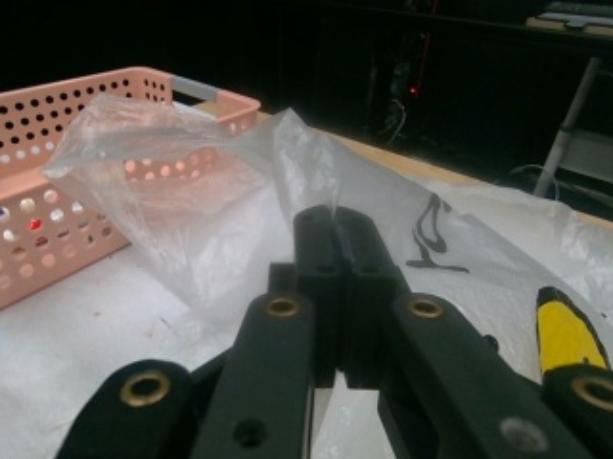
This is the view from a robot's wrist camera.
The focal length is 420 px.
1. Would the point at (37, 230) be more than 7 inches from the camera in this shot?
Yes
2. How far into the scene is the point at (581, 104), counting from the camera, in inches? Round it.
Approximately 54 inches.
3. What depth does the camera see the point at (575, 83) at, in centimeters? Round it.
About 138 centimeters.
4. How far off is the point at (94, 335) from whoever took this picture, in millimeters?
Estimated at 261 millimeters.
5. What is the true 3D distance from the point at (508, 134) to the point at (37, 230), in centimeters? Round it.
Approximately 171 centimeters.
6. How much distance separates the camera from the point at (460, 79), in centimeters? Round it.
It's about 175 centimeters away.
